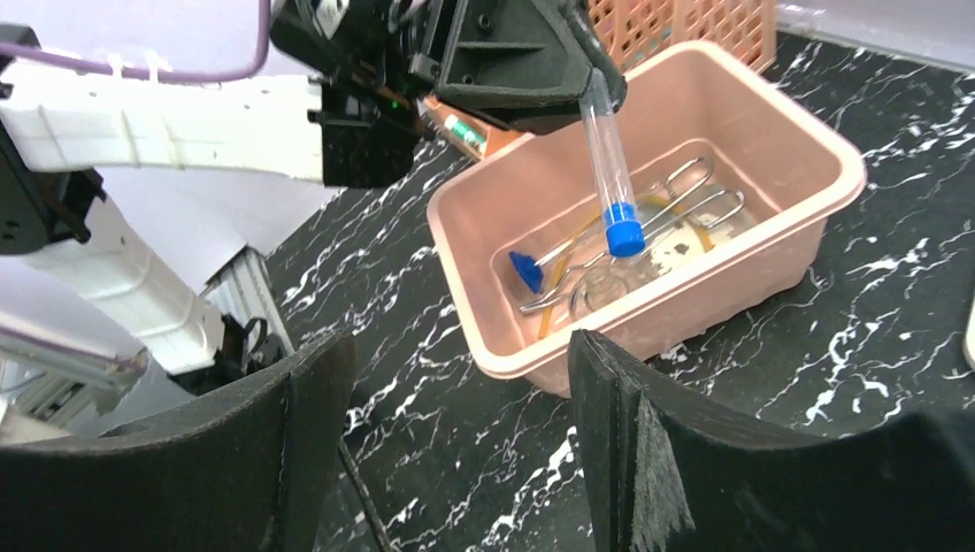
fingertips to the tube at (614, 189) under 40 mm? no
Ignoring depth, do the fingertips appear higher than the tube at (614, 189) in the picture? no
